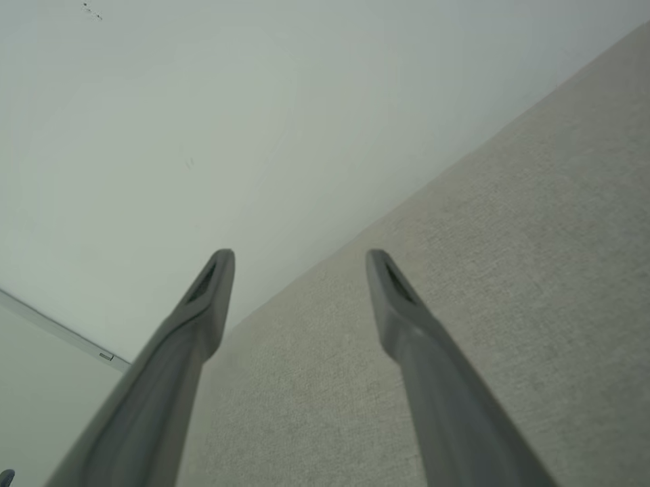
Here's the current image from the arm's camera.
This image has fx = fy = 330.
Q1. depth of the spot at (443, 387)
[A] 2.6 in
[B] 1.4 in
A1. A

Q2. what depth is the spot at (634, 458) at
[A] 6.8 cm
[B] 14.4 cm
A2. B

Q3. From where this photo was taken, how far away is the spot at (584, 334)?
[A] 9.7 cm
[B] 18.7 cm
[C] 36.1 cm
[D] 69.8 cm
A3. B

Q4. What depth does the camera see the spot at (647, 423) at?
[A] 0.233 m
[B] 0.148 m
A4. B

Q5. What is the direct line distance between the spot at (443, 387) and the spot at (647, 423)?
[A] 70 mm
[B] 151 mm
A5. B

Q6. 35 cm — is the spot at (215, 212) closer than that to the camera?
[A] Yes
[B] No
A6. B

